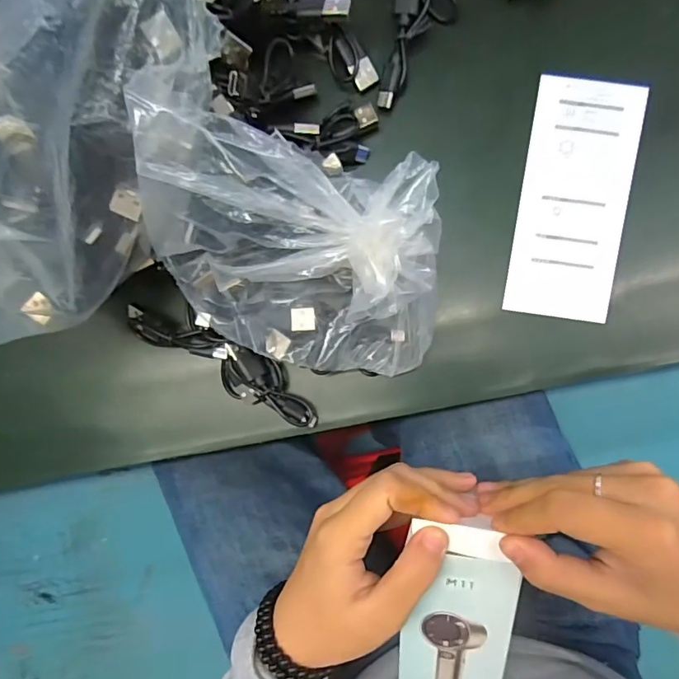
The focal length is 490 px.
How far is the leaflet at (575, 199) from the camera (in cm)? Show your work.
Endpoints: (595, 81), (555, 318)
Actual span ≈ 12.7 cm
Apparent span = √((595 − 555)² + (318 − 81)²) = 240 px
Distance from the camera = focal length × actual span / apparent span = 490 × 12.7 / 240 = 25.9 cm
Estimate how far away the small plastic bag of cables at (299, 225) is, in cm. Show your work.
Endpoints: (140, 201), (435, 277)
Actual span ≈ 13.7 cm
Apparent span = √((435 − 140)² + (277 − 201)²) = 305 px
Distance from the camera = focal length × actual span / apparent span = 490 × 13.7 / 305 = 22.0 cm
